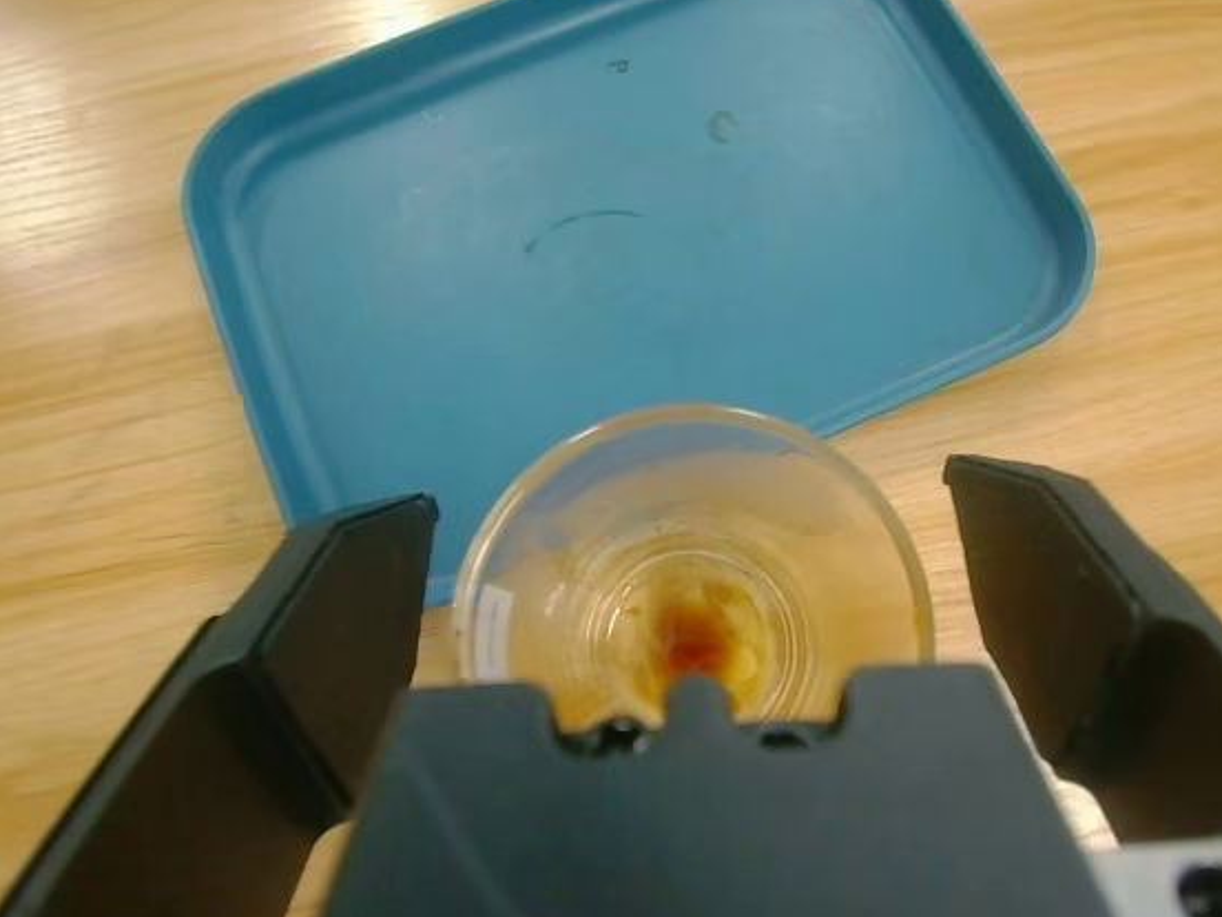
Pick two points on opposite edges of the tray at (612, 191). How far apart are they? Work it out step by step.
Physical size ≈ 24.2 cm
Opposite edges: (244, 394), (992, 71)
Size in the image = √((992 - 244)² + (394 - 71)²) = 815 px
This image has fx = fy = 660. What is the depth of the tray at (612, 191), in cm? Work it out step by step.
Distance = focal length × physical size / size in the image = 660 × 24.2 / 815 = 19.6 cm
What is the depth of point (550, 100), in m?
0.208
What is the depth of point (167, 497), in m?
0.187
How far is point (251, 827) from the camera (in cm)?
7.4
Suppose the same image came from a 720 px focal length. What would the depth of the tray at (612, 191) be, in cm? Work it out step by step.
Distance = focal length × physical size / size in the image = 720 × 24.2 / 815 = 21.4 cm
